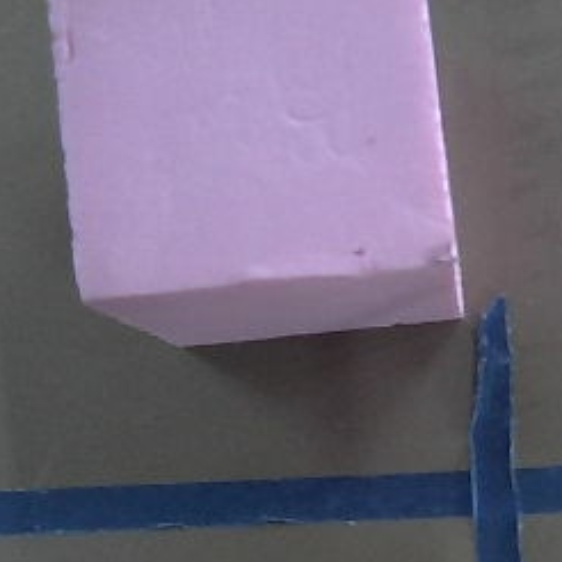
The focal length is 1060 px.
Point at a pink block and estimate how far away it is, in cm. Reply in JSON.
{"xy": [245, 67], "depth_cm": 17.2}
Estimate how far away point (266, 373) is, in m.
0.229
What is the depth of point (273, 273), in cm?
17.0
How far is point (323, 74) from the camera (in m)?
0.171
